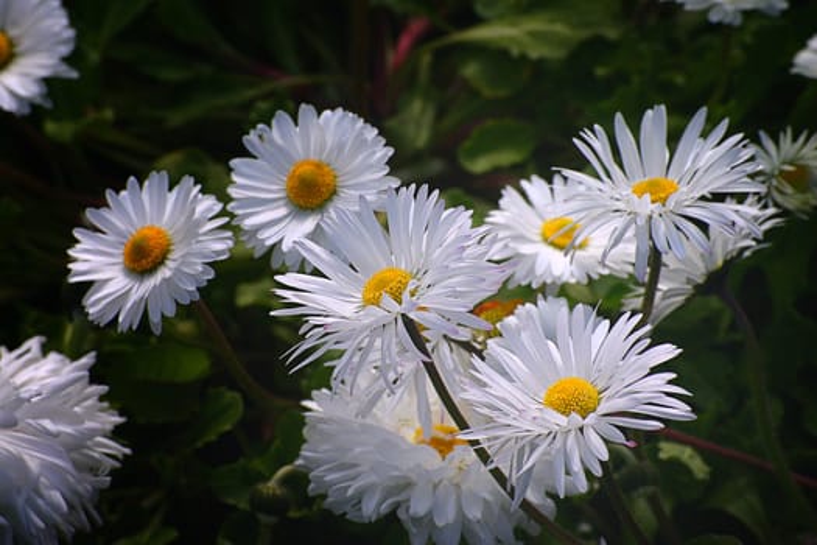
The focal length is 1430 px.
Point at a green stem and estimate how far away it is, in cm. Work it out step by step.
Position in the image: (237, 363)
Endpoints: (193, 304), (274, 410)
Apparent size = sqrt((274 - 193)^2 + (410 - 304)^2) = 133 px
Real size ≈ 3.3 cm
Depth = focal length * real size / apparent size = 1430 * 3.3 / 133 = 35.5 cm
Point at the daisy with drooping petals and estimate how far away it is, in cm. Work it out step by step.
Position in the image: (389, 282)
Endpoints: (293, 351), (483, 235)
Apparent size = sqrt((483 - 293)^2 + (351 - 235)^2) = 223 px
Real size ≈ 4.4 cm
Depth = focal length * real size / apparent size = 1430 * 4.4 / 223 = 28.2 cm
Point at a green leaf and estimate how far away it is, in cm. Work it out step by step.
Position in the image: (164, 363)
Endpoints: (115, 366), (209, 363)
Apparent size = sqrt((209 - 115)^2 + (366 - 363)^2) = 94 px
Real size ≈ 2.5 cm
Depth = focal length * real size / apparent size = 1430 * 2.5 / 94 = 38.0 cm
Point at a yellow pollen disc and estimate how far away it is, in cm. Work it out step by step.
Position in the image: (571, 396)
Endpoints: (545, 394), (598, 399)
Apparent size = sqrt((598 - 545)^2 + (399 - 394)^2) = 53 px
Real size ≈ 1.0 cm
Depth = focal length * real size / apparent size = 1430 * 1.0 / 53 = 27.0 cm
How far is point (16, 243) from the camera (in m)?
0.445
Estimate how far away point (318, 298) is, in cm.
27.6
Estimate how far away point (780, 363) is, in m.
0.399
